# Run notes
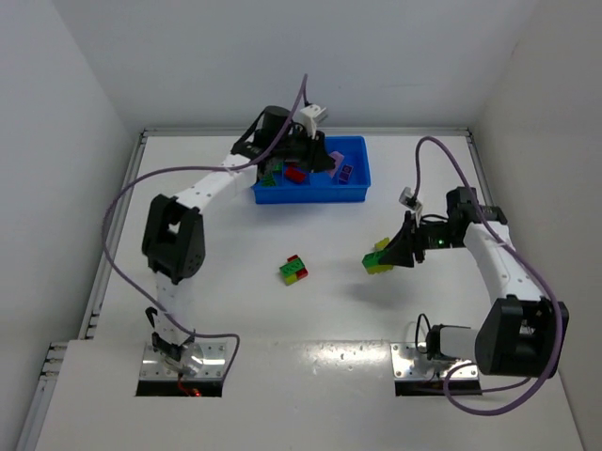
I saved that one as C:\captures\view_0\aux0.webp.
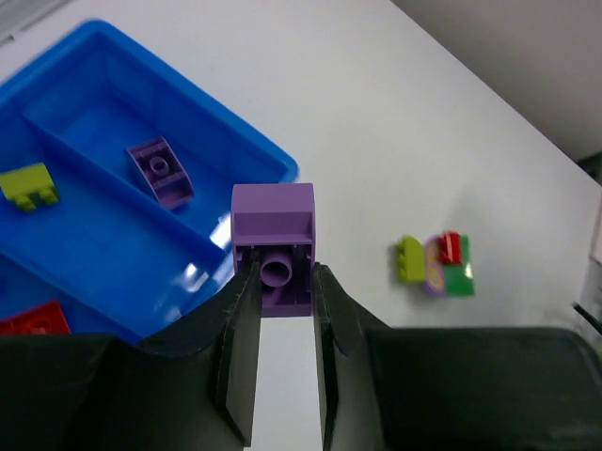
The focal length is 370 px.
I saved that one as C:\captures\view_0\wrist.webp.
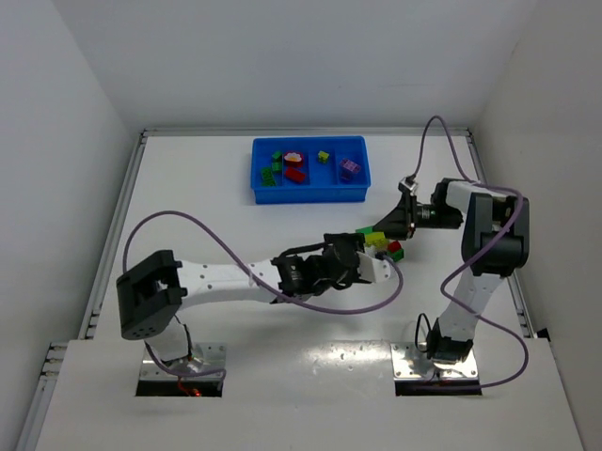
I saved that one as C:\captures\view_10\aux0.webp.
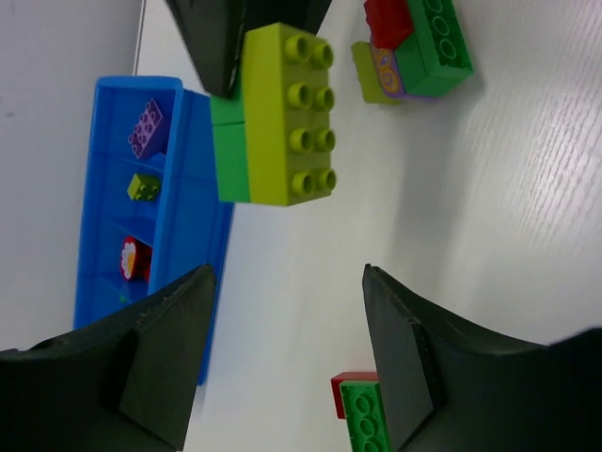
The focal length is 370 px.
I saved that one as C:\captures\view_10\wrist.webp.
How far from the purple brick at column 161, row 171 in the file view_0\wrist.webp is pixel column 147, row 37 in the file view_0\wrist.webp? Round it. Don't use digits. Sixteen centimetres.
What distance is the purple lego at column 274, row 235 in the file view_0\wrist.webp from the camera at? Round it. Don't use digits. Fourteen centimetres.
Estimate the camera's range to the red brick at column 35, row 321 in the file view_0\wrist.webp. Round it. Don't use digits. Twenty-six centimetres.
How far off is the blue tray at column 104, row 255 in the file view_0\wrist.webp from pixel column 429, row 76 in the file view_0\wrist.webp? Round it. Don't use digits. Forty-six centimetres.
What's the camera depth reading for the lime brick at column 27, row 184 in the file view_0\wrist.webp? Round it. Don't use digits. Twenty-seven centimetres.
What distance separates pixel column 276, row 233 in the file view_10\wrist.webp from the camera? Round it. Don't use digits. Thirty-seven centimetres.
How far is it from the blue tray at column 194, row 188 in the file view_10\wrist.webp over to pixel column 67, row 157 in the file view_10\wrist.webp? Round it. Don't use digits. Thirty-three centimetres.
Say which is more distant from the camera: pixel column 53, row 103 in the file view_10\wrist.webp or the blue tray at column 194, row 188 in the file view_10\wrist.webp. Pixel column 53, row 103 in the file view_10\wrist.webp.
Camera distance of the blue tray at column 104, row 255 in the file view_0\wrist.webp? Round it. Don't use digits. Thirty centimetres.
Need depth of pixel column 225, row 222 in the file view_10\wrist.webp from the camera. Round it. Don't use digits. Forty centimetres.
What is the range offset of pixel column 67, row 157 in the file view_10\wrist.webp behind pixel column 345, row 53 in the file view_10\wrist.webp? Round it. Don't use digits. Twenty-five centimetres.
